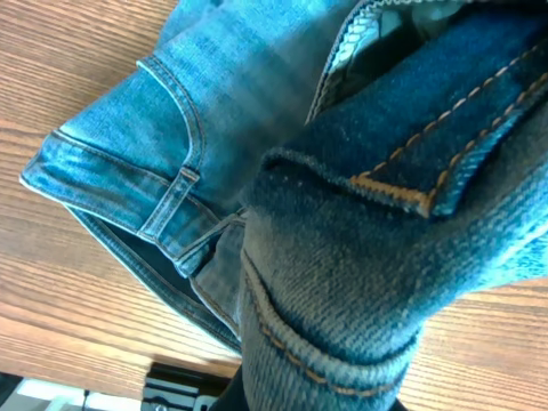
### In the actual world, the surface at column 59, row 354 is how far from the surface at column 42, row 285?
8.0 cm

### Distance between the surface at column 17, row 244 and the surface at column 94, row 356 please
13.0 cm

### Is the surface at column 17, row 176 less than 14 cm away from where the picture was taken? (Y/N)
N

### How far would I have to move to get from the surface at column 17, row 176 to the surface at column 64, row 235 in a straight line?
5.9 cm

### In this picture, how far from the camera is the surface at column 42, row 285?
35.7 cm

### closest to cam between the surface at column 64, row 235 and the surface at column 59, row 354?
the surface at column 64, row 235

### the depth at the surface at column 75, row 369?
39.2 cm

